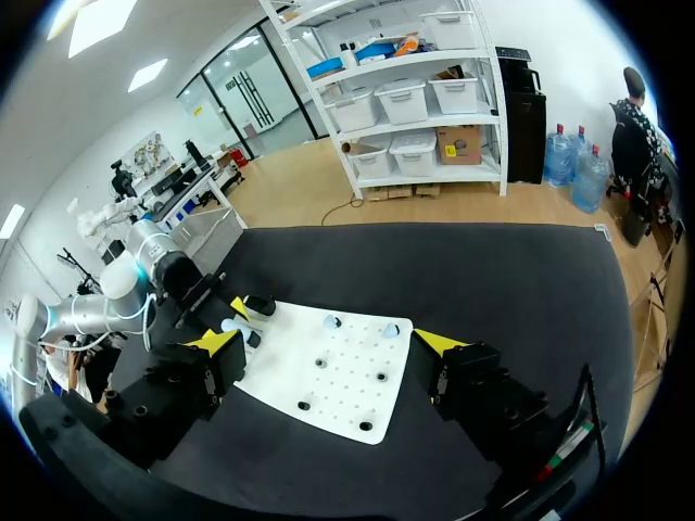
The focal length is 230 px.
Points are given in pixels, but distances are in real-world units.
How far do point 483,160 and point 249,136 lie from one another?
159.28 inches

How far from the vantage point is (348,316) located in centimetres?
30.3

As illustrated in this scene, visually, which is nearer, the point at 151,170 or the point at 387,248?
the point at 387,248

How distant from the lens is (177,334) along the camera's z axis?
0.424 meters

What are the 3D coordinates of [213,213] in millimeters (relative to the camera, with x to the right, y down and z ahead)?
(-366, -121, 626)

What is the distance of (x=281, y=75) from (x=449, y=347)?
392.7 cm

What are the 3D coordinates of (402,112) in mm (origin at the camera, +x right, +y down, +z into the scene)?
(399, -820, 1114)

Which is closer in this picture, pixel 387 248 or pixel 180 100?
pixel 387 248

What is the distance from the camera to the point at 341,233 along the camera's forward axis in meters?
0.436

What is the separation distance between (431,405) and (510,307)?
15.4cm

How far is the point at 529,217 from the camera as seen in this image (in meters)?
1.066

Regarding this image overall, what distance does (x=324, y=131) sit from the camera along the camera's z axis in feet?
11.200

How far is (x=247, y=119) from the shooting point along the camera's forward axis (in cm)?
354.2

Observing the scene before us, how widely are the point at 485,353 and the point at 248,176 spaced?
407.8cm

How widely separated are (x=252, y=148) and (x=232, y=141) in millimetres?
476

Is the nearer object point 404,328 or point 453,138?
point 404,328

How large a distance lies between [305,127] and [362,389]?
3960 mm

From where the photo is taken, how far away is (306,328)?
314mm

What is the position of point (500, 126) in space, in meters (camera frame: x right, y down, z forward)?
(0.994, -0.759, 0.945)

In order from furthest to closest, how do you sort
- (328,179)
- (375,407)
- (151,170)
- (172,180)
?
(151,170) > (328,179) > (172,180) > (375,407)

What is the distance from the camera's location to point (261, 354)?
0.309m

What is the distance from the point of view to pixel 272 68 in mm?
2632

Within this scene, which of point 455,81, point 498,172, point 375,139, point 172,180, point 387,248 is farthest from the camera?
point 172,180
